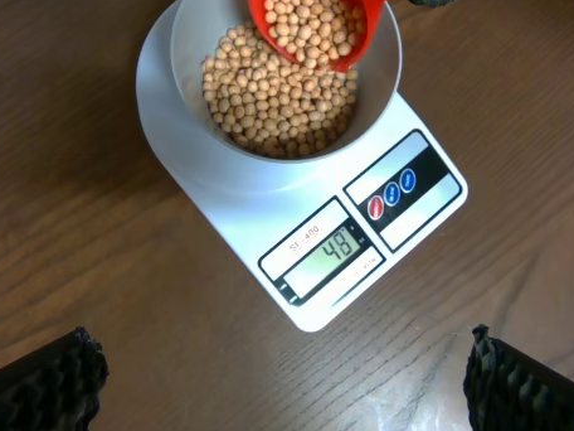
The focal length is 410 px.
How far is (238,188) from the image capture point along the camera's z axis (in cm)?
25.3

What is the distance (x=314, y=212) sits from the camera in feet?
0.865

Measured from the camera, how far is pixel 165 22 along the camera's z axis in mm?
253

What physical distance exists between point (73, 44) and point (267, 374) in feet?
0.871

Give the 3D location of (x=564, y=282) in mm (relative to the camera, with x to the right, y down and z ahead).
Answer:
(202, 49, 293)

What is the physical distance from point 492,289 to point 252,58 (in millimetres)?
226

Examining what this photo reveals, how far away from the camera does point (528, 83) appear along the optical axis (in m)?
0.307

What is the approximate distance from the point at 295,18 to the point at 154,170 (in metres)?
0.137

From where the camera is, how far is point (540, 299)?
29.1 cm

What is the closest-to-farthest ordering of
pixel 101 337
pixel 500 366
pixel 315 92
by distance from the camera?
1. pixel 500 366
2. pixel 315 92
3. pixel 101 337

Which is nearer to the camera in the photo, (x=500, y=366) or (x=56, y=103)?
(x=500, y=366)

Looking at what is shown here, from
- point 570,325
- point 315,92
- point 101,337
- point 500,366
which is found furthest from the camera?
point 570,325

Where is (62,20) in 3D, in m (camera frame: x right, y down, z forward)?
(-0.159, -0.138, 0.288)

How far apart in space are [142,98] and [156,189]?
6.2 centimetres

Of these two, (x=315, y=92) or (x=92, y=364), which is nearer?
(x=92, y=364)

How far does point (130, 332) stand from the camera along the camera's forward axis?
0.885 ft

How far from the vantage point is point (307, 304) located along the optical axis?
262mm

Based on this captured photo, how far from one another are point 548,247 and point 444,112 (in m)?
0.124

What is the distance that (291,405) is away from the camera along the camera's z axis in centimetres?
27.2

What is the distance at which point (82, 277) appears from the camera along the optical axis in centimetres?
27.1

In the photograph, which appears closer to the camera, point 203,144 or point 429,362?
point 203,144

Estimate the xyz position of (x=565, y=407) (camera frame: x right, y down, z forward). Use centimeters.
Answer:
(4.7, 3.2, 6.8)

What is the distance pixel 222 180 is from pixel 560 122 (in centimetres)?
25.8
